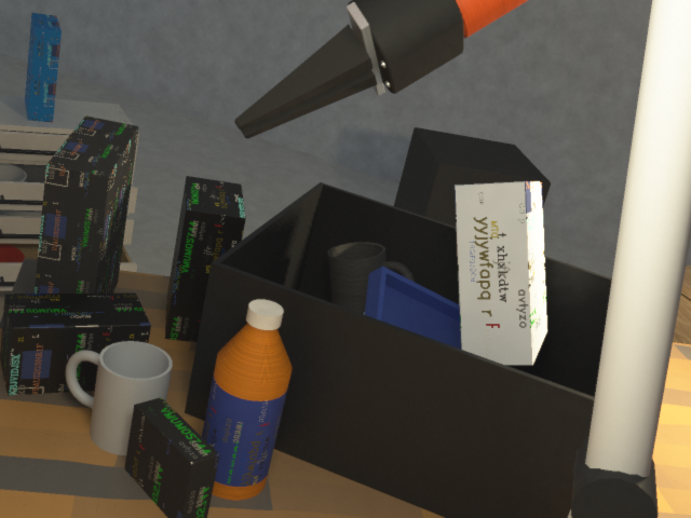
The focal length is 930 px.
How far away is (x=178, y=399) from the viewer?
948mm

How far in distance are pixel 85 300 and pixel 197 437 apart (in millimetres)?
234

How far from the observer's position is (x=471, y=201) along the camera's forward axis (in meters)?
0.837

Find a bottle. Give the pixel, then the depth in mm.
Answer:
(247, 403), 785 mm

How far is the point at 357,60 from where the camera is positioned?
0.589 m

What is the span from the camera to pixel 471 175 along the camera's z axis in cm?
243.3

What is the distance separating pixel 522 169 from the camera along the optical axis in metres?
2.519

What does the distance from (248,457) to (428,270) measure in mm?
391

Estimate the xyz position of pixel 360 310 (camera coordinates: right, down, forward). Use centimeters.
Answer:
(1.6, 5.7, 103.3)

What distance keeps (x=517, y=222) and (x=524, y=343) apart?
109 mm

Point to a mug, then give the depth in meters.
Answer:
(119, 389), 0.820 meters

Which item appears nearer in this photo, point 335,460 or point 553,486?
point 553,486

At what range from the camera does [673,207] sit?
538 millimetres

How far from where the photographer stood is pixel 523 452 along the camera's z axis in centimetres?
82.3

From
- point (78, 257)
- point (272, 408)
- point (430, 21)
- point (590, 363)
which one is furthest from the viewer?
point (590, 363)

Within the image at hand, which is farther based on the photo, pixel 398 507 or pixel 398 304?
pixel 398 304

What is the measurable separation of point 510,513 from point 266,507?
22.3 centimetres

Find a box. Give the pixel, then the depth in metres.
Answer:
(85, 208), 0.919 metres

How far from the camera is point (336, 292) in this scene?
40.95 inches

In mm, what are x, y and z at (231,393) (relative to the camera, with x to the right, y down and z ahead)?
(-97, 114, 785)
